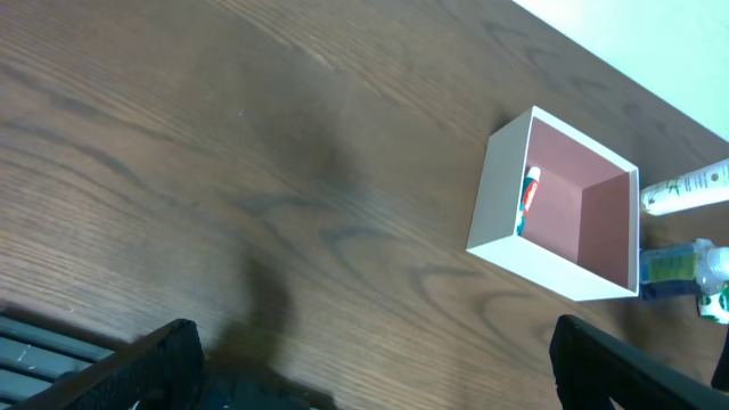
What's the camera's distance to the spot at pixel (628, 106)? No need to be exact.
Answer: About 28 inches.
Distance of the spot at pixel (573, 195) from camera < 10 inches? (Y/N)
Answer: N.
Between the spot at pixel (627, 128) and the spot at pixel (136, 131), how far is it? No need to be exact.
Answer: About 31 inches.
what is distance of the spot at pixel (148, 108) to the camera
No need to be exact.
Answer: About 16 inches.
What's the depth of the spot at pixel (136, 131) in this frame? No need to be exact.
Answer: About 15 inches.
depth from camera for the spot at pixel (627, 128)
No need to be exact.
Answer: About 27 inches.
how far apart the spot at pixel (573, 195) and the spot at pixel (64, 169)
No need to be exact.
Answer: About 26 inches.
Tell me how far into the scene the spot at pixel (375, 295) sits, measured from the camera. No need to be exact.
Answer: About 17 inches.
